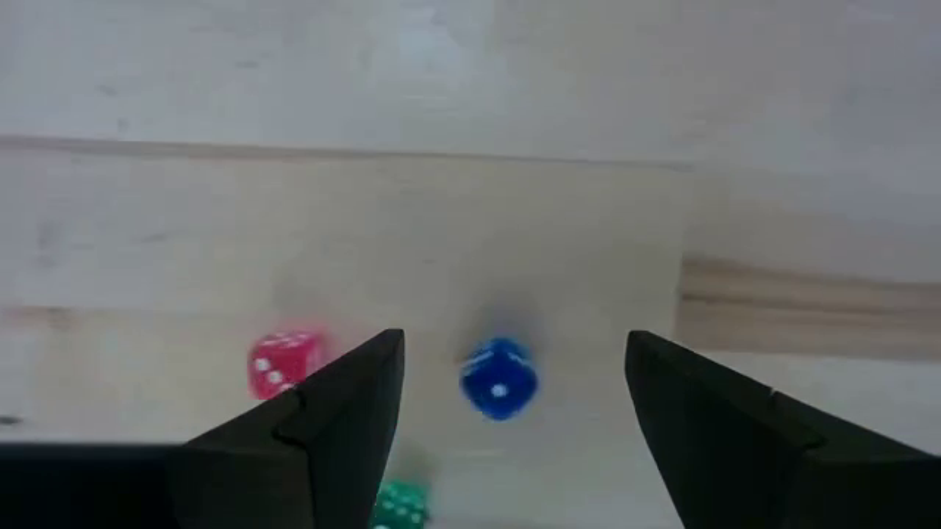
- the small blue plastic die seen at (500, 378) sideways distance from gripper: Left: 0.4 centimeters
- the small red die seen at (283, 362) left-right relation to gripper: Left
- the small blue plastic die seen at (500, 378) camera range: 10.9 centimeters
